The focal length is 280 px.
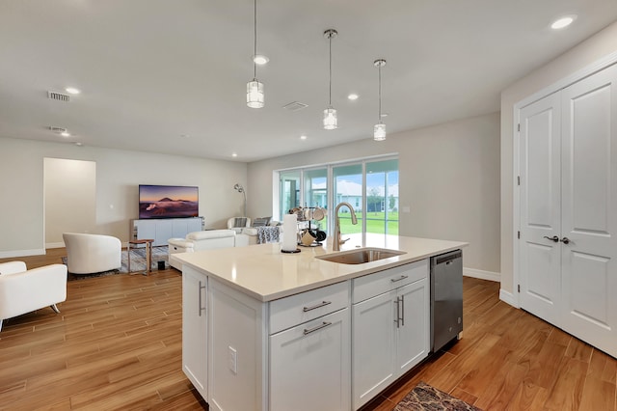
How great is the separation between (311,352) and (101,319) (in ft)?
9.63

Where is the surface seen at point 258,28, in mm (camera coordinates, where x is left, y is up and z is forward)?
(402, 1431, 2297)

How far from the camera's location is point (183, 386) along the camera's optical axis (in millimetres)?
2020

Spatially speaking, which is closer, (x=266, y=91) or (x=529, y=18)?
(x=529, y=18)

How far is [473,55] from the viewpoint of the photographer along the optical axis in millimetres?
2760

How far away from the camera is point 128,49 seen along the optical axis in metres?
2.62

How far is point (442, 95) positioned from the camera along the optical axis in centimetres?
380

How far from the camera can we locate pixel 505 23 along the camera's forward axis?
7.43 feet

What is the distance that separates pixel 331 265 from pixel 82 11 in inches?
101

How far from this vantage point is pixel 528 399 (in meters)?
1.87

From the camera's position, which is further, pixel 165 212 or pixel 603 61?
pixel 165 212

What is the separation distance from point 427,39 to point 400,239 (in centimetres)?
187

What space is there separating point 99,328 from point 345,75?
3.74 metres

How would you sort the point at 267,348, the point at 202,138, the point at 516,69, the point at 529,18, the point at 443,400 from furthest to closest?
the point at 202,138 > the point at 516,69 > the point at 529,18 > the point at 443,400 > the point at 267,348

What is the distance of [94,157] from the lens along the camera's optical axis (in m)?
7.32

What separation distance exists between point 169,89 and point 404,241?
131 inches

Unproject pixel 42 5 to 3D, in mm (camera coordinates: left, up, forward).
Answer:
(1893, 1426, 2023)

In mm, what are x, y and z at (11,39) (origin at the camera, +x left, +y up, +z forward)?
(2543, 1422, 2428)

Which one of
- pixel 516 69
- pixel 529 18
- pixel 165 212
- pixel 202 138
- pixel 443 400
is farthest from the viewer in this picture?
pixel 165 212

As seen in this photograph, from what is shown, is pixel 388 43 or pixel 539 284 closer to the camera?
pixel 388 43

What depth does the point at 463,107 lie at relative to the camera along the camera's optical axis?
4.26 m

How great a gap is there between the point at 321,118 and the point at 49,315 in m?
4.48

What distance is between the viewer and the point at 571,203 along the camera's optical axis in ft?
9.02
